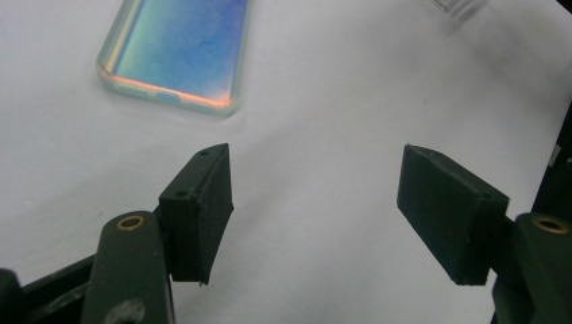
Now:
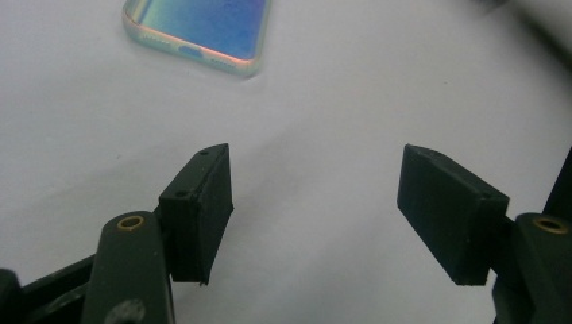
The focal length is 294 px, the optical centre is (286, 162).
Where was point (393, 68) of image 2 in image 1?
[372, 90]
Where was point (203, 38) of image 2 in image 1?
[179, 80]
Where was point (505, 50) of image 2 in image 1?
[482, 59]
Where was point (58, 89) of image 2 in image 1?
[35, 151]
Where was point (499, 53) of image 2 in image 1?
[477, 62]
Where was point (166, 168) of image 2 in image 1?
hidden
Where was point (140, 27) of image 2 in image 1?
[115, 78]
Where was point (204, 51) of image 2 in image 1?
[181, 96]
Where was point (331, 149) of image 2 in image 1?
[314, 182]
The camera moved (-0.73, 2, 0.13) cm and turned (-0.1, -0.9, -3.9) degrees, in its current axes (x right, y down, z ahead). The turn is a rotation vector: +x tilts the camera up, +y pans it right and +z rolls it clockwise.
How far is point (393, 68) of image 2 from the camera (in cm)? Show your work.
Same point in image 1: (372, 90)
Lens distortion: small
With the camera's turn undone = (372, 90) rotated by (0.1, 0.9, 3.9) degrees = (382, 95)
Disparity in y = 95 − 68 = 27 px
Pixels from centre = 95 − 162 = -67 px
Depth = (focal length × move down − pixels from centre × move ahead) / disparity = (294 × 2 − (-67) × 0.13) / 27 = (588 − (-8.71)) / 27 = 596.71 / 27 = 22.1 cm
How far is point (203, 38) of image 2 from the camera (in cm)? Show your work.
Same point in image 1: (179, 80)
Lens distortion: small
With the camera's turn undone = (179, 80) rotated by (0.1, 0.9, 3.9) degrees = (190, 73)
Disparity in y = 73 − 38 = 35 px
Pixels from centre = 73 − 162 = -89 px
Depth = (focal length × move down − pixels from centre × move ahead) / disparity = (294 × 2 − (-89) × 0.13) / 35 = (588 − (-11.57)) / 35 = 599.57 / 35 = 17.1 cm
